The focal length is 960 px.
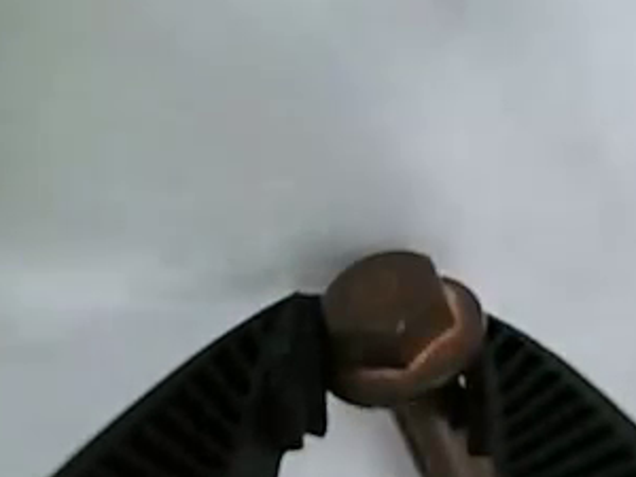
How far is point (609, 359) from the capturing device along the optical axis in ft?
0.458

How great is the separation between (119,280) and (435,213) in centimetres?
4.5

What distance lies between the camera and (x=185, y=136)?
0.400 feet

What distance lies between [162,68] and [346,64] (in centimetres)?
2.2

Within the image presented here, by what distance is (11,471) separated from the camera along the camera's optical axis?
0.160 m

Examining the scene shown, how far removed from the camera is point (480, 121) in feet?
0.388

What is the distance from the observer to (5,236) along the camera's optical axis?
0.132m

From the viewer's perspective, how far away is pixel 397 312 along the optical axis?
11.6cm

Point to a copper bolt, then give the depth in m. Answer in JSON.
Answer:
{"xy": [401, 325], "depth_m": 0.115}

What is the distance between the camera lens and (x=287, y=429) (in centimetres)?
11.4

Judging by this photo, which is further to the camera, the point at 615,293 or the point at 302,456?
the point at 302,456

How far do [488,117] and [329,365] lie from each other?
0.122ft

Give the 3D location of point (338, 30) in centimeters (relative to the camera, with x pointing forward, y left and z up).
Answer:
(11.3, -0.2, 2.5)

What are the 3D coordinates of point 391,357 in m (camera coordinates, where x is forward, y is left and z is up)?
(0.116, -0.009, -0.014)

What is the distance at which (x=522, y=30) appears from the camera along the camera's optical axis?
0.111 m

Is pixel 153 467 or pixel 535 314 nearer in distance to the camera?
pixel 153 467

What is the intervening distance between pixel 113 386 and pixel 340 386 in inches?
1.65

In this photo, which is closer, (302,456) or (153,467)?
(153,467)
